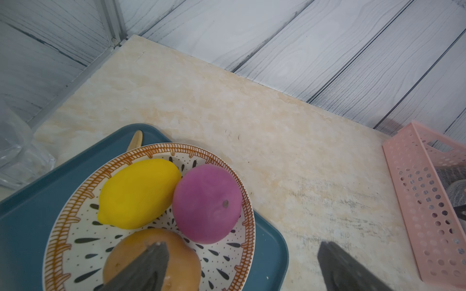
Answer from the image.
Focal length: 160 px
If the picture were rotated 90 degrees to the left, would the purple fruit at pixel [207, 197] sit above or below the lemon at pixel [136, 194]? above
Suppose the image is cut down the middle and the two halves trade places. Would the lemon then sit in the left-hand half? no
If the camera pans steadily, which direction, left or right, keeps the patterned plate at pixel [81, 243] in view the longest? left
